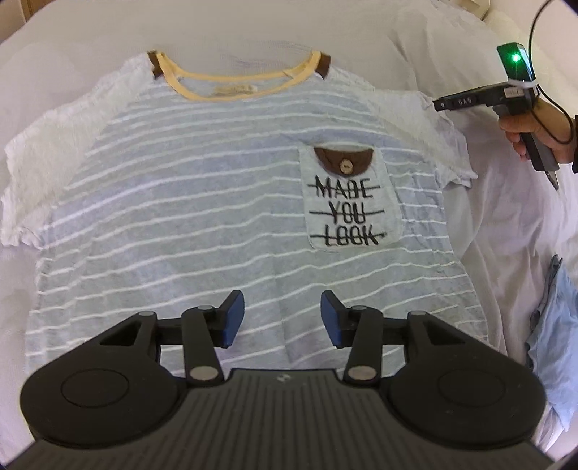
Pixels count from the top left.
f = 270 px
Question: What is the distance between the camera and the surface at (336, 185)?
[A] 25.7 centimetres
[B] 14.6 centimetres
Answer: A

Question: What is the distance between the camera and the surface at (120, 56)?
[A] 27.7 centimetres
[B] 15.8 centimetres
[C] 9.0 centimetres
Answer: A

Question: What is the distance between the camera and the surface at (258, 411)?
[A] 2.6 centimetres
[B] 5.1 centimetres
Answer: B

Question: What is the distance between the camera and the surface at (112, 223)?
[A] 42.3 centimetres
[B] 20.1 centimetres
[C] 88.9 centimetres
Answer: B

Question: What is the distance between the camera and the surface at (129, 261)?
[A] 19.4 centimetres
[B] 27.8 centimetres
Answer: A

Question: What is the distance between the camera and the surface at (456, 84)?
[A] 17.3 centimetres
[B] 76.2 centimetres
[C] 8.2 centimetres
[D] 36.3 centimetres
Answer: D

